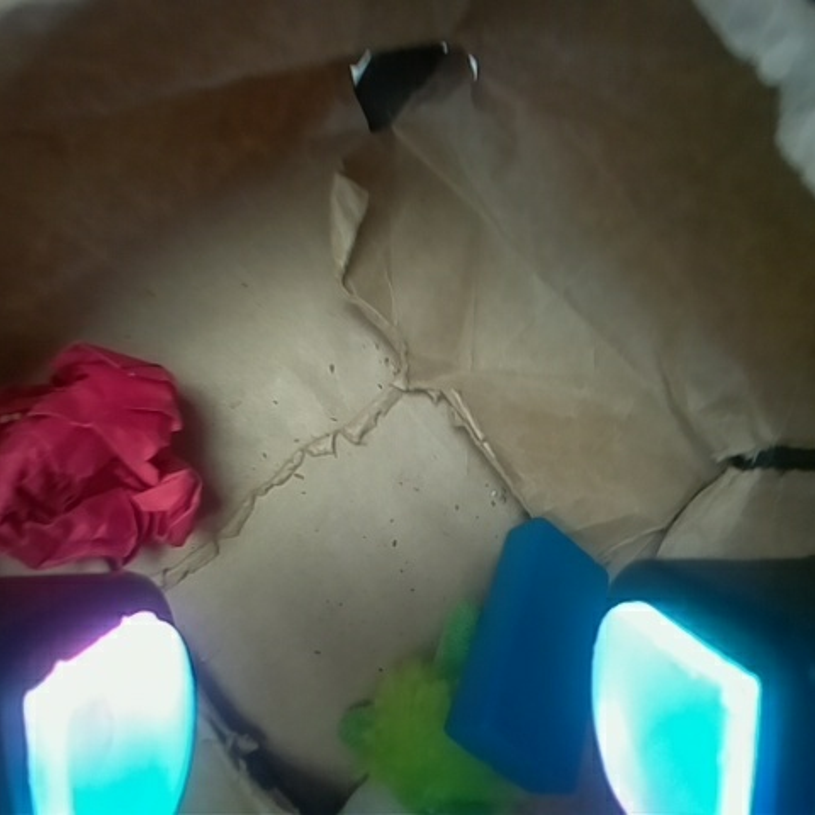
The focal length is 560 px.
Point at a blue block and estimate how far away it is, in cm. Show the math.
Position in the image: (530, 680)
Opposite edges: (505, 778), (566, 534)
Span in the image = √((566 − 505)² + (778 − 534)²) = 252 px
True span ≈ 6.7 cm
Distance = focal length × true span ÷ span in the image = 560 × 6.7 ÷ 252 = 14.9 cm
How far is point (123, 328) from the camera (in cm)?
18.1
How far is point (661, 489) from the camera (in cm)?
17.5
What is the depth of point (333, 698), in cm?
16.2
